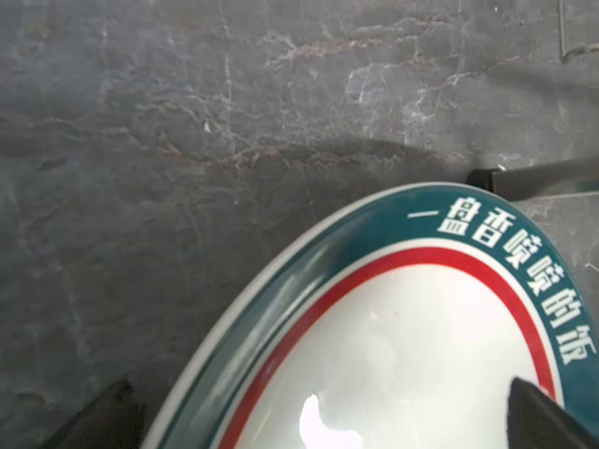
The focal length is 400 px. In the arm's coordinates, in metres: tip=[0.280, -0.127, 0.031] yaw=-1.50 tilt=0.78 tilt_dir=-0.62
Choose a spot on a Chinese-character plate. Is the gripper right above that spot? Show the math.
Chinese-character plate: at (333, 411)
Where the gripper would land: (291, 380)
Offset right in the picture ≈ 0.015 m
Offset up in the picture ≈ -0.012 m
Picture right, in the arm's axes = (cos(yaw), sin(yaw)) = (cos(-1.50), sin(-1.50)) = (0.071, -0.997)
Picture up, in the arm's axes = (-sin(yaw), cos(yaw)) = (0.997, 0.071)
Move = offset right × picture right + offset up × picture up = 0.015 × (0.071, -0.997) + (-0.012) × (0.997, 0.071) = (-0.011, -0.016) m
New position = tip + move = (0.280, -0.127) + (-0.011, -0.016) = (0.269, -0.143) m
Distance to move = √((-0.011)² + (-0.016)²) = 0.019 m
Lined up (within 0.02 m)? 0.019 < 0.02, so yes
